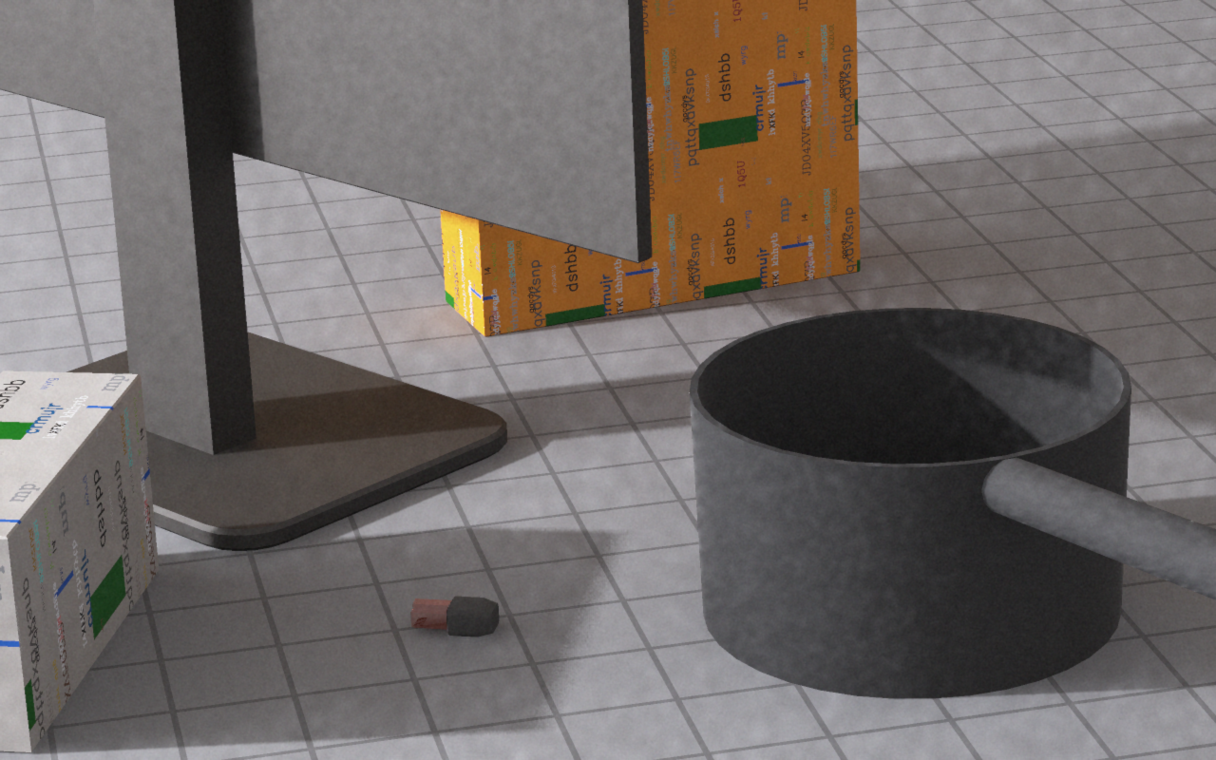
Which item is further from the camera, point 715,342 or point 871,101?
point 871,101

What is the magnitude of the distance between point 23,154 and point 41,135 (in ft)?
0.122

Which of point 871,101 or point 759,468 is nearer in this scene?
point 759,468

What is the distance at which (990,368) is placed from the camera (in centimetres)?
140.5

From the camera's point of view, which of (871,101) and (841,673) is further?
(871,101)

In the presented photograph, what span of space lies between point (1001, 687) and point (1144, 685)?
0.053 meters

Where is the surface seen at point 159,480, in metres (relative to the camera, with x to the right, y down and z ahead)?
(-0.195, 0.043, 1.492)

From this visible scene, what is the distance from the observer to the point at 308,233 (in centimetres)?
183.2

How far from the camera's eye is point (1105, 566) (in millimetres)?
1310

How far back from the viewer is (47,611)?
1288 mm

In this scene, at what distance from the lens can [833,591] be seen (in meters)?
1.279

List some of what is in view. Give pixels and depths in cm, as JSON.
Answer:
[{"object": "plug", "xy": [457, 616], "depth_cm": 135.0}, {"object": "pot", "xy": [921, 535], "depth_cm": 126.2}]

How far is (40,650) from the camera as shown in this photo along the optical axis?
1.281 metres

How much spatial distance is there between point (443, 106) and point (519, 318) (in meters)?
0.302

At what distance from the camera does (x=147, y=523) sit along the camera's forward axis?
1.408m

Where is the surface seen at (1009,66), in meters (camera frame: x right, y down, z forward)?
(0.242, -0.189, 2.077)

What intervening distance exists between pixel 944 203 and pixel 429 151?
50.5cm

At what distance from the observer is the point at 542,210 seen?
53.55 inches
